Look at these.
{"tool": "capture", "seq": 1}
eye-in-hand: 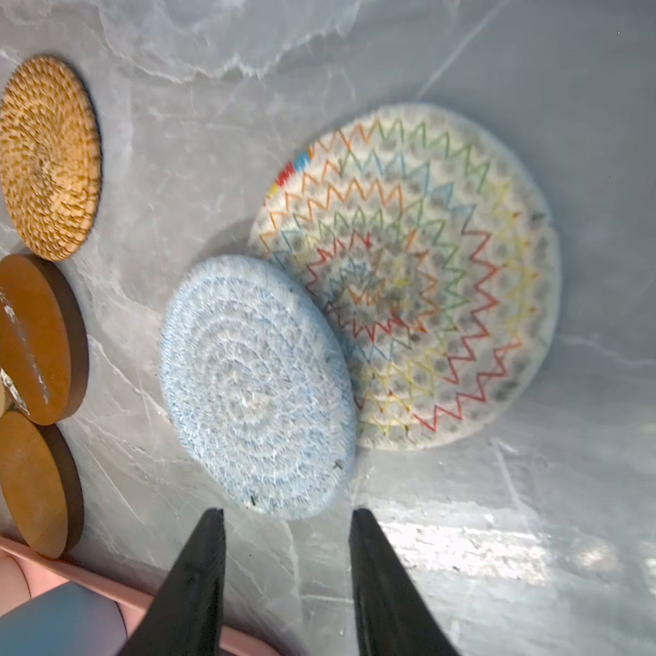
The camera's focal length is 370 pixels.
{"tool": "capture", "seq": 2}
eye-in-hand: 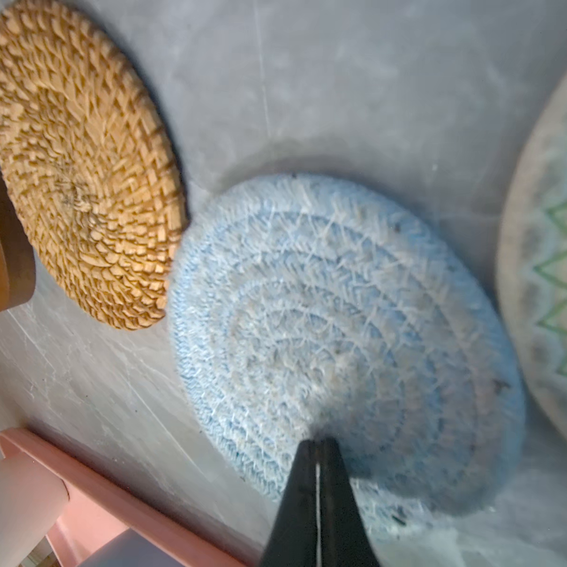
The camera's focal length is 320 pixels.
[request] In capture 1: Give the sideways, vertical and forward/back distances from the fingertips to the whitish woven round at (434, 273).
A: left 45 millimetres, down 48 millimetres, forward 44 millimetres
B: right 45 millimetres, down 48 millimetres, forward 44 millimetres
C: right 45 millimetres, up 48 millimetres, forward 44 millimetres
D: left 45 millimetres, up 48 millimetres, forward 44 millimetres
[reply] C
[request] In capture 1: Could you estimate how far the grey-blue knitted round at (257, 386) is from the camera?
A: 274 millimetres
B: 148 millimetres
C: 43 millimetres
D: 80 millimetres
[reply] B
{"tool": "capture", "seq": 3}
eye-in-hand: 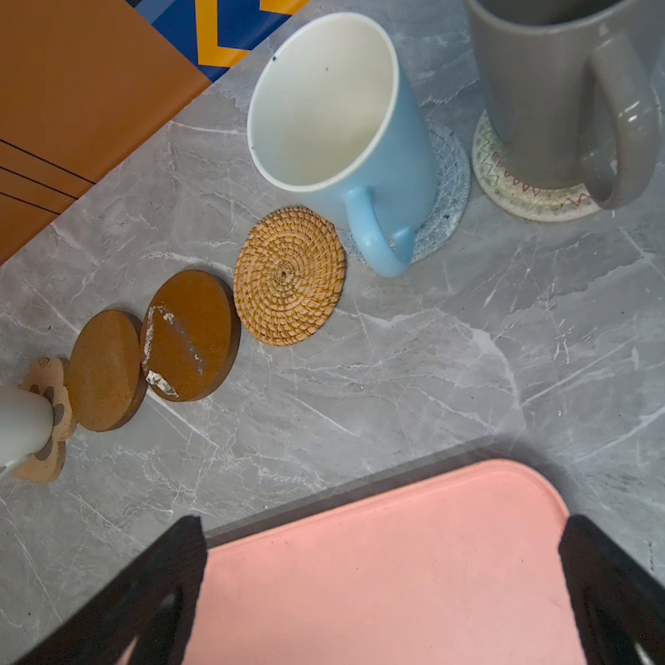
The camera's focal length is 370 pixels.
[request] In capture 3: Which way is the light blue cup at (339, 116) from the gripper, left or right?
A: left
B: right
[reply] A
